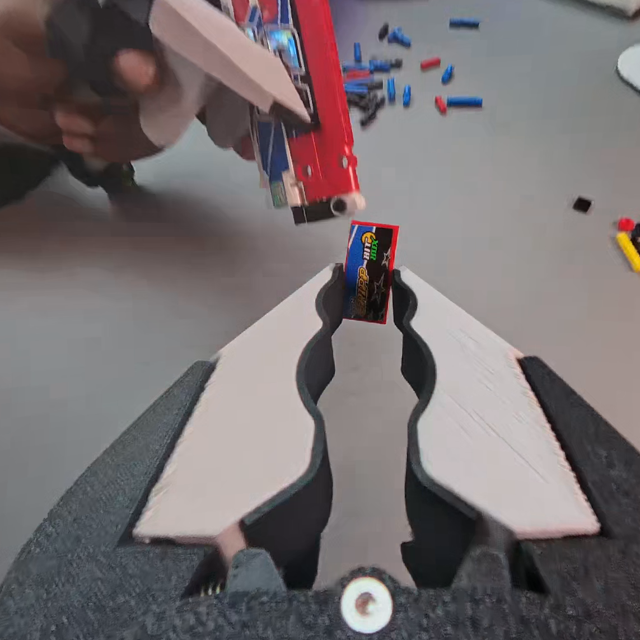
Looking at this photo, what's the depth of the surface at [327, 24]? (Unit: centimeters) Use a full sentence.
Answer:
The distance from the camera to the surface at [327, 24] is 15.8 cm.
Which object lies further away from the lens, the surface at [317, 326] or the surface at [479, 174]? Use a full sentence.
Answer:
Comparing the surface at [317, 326] with the surface at [479, 174], the object at greater depth is the surface at [479, 174].
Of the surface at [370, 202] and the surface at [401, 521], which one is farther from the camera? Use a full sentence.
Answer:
Between the surface at [401, 521] and the surface at [370, 202], the more distant from the lens is the surface at [370, 202].
